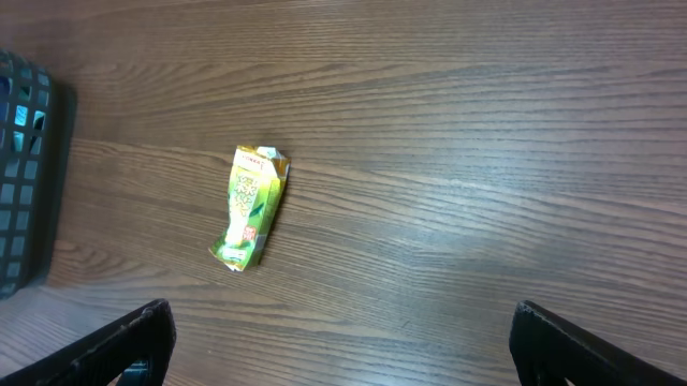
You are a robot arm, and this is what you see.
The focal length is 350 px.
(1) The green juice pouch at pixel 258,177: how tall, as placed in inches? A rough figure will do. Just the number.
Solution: 2
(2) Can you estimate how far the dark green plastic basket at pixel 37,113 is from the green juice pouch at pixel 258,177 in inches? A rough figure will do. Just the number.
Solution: 15
